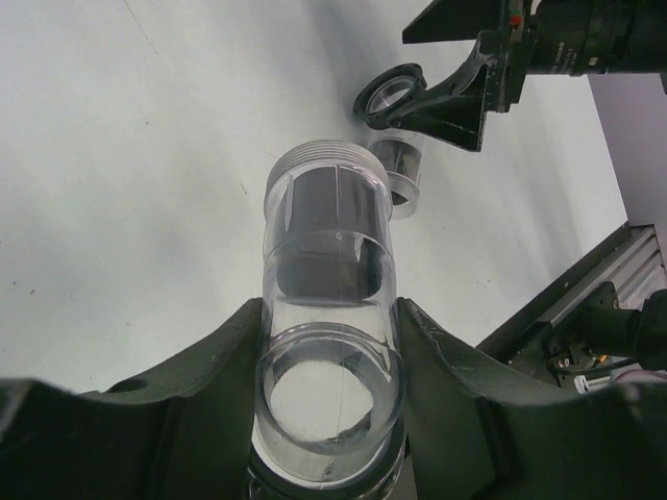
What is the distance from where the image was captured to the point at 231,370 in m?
0.090

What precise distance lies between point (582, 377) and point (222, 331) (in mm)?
559

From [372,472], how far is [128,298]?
0.205m

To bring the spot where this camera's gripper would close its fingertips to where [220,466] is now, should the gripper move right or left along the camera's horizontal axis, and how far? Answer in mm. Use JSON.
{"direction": "left", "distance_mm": 22}

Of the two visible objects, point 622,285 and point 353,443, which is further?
point 622,285

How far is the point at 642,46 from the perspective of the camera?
25.2 centimetres

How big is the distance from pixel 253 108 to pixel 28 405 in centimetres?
32.1

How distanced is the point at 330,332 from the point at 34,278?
208mm

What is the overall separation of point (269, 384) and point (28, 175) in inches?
8.67

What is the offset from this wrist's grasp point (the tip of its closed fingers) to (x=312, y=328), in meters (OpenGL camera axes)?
(-0.007, -0.004, 0.030)

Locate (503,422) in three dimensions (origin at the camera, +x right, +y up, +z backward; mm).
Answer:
(20, -21, -51)

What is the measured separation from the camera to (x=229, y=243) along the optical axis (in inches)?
11.83

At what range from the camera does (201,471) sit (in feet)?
0.232

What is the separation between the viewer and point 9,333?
0.223m

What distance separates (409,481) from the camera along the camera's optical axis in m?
0.356

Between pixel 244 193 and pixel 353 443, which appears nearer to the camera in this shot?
pixel 353 443

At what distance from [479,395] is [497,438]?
12 millimetres

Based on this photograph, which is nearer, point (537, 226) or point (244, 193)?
point (244, 193)

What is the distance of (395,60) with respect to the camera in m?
0.421

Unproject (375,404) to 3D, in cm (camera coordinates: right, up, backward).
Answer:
(1.0, -4.3, -11.6)

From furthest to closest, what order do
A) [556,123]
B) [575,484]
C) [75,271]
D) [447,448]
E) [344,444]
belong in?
[556,123] → [75,271] → [344,444] → [447,448] → [575,484]

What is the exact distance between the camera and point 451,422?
0.073 m

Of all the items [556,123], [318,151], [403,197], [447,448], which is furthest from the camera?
[556,123]

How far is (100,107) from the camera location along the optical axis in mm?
264

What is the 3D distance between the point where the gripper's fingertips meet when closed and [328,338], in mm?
33

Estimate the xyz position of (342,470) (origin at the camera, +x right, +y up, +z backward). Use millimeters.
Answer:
(0, -61, -114)

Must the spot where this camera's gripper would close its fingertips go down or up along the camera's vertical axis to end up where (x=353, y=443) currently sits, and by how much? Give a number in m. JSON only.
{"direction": "down", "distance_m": 0.035}
